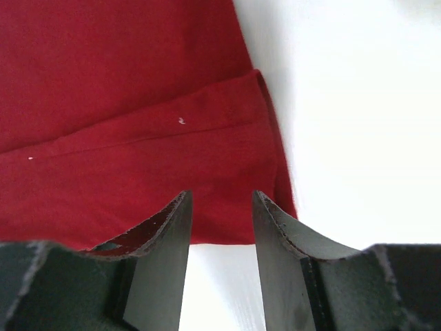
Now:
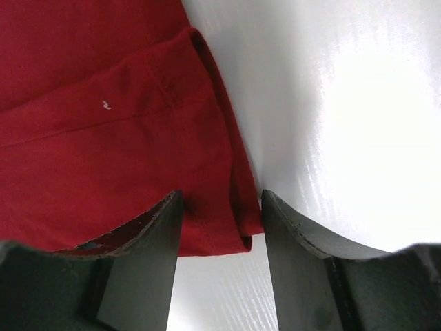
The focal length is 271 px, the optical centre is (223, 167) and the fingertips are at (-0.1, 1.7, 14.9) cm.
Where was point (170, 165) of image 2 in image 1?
[226, 171]
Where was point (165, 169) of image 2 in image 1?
[221, 174]
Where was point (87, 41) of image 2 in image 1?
[173, 73]
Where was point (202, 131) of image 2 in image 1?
[255, 145]
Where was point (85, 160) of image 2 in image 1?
[158, 162]
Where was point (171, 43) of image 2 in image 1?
[241, 79]
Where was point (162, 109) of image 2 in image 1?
[225, 126]
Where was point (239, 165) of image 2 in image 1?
[280, 173]
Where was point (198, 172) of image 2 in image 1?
[248, 175]
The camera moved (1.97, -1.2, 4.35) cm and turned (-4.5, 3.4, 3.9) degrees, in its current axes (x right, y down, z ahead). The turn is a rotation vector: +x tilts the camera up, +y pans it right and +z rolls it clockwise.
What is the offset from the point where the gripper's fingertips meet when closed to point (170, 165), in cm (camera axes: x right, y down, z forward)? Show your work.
Same point in image 1: (226, 171)
Lens distortion: small
Without the rotation = (226, 171) rotated by (4.5, -3.4, -3.9) degrees = (209, 150)
Disparity in x = 209 - 170 = 39 px
Pixels from centre = 209 - 223 = -14 px
Depth = (focal length * move right - pixels from centre * move ahead) / disparity = (271 * 1.97 - (-14) * 4.35) / 39 = (533.87 - (-60.9)) / 39 = 594.77 / 39 = 15.3 cm
Right of the camera = (x - centre x) * depth / focal length = (170 - 223) * 15.3 / 271 = -3.0 cm
Down from the camera = (y - centre y) * depth / focal length = (165 - 167) * 15.3 / 271 = -0.1 cm
Offset = (right, down, depth) - fingertips = (-3.0, -0.1, 15.3) - (-0.1, 1.7, 14.9) = (-2.9, -1.8, 0.4) cm
Between the fingers? no
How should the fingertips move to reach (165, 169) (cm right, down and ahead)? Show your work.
Same point in image 1: (221, 174)
Lens distortion: small
Without the rotation = (221, 174) rotated by (4.5, -3.4, -3.9) degrees = (205, 153)
Disparity in x = 205 - 165 = 40 px
Pixels from centre = 205 - 223 = -18 px
Depth = (focal length * move right - pixels from centre * move ahead) / disparity = (271 * 1.97 - (-18) * 4.35) / 40 = (533.87 - (-78.3)) / 40 = 612.17 / 40 = 15.3 cm
Right of the camera = (x - centre x) * depth / focal length = (165 - 223) * 15.3 / 271 = -3.3 cm
Down from the camera = (y - centre y) * depth / focal length = (169 - 167) * 15.3 / 271 = 0.1 cm
Offset = (right, down, depth) - fingertips = (-3.3, 0.1, 15.3) - (-0.1, 1.7, 14.9) = (-3.2, -1.6, 0.4) cm
Between the fingers? maybe
